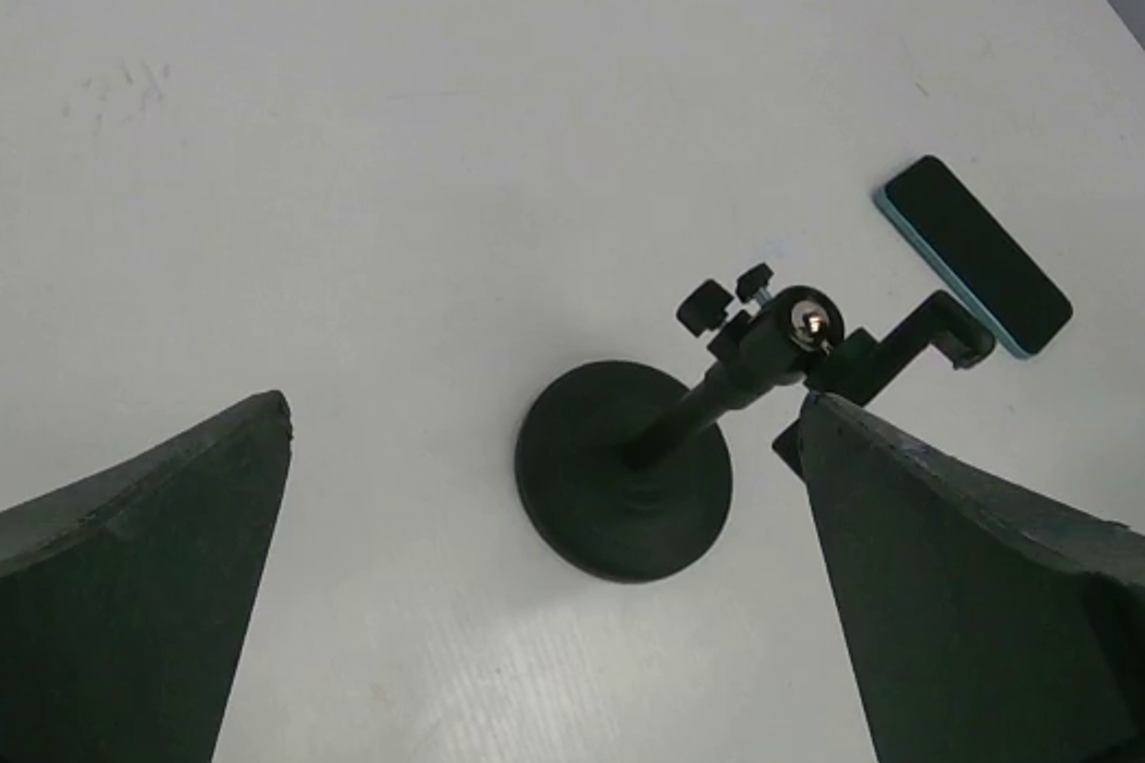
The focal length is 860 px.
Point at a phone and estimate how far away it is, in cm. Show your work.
Location: (980, 262)
Endpoints: (899, 174), (1050, 338)
Size in pixels = √((1050 − 899)² + (338 − 174)²) = 223 px
Physical size ≈ 14.3 cm
Distance = focal length × physical size ÷ size in pixels = 860 × 14.3 ÷ 223 = 55.1 cm
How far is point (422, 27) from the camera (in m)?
0.525
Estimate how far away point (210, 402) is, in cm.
38.7
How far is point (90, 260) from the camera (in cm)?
40.1
